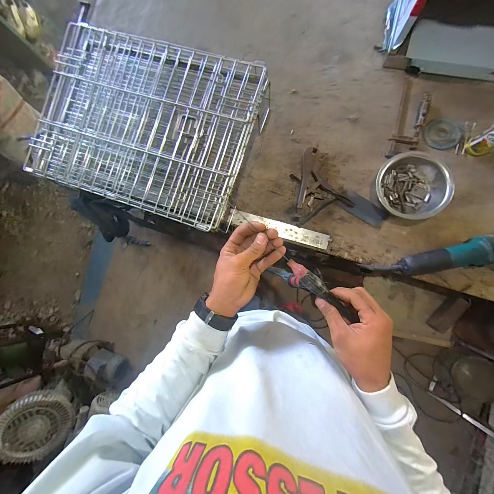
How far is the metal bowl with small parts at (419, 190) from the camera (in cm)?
60.6
